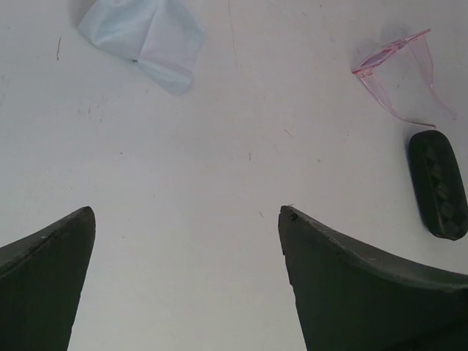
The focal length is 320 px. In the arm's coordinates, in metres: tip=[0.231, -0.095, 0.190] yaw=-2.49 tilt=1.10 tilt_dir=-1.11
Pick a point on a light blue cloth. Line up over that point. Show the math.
Light blue cloth: at (148, 31)
Going straight down, the gripper lands at: (125, 224)
Gap right in the picture ≈ 0.017 m
Gap up in the picture ≈ 0.211 m
Picture right, in the arm's axes = (cos(yaw), sin(yaw)) = (cos(-2.49), sin(-2.49)) = (-0.795, -0.606)
Picture up, in the arm's axes = (-sin(yaw), cos(yaw)) = (0.606, -0.795)
Move = gap right × picture right + gap up × picture up = 0.017 × (-0.795, -0.606) + 0.211 × (0.606, -0.795) = (0.114, -0.178) m
New position = tip + move = (0.231, -0.095) + (0.114, -0.178) = (0.345, -0.273) m
Length of the move = √(0.114² + (-0.178)²) = 0.211 m
Lined up to begin with (within 0.02 m)? 0.211 ≥ 0.02, so no
